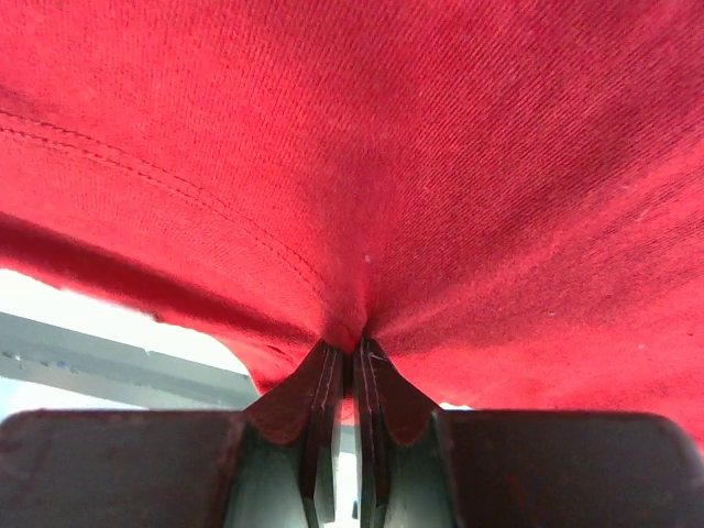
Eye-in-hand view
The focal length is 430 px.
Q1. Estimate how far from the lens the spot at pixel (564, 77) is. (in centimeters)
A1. ~6 cm

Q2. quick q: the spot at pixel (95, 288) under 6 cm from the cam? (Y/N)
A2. N

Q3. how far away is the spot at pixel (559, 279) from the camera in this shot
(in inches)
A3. ~4 in

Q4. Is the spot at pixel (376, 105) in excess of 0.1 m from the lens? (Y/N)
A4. N

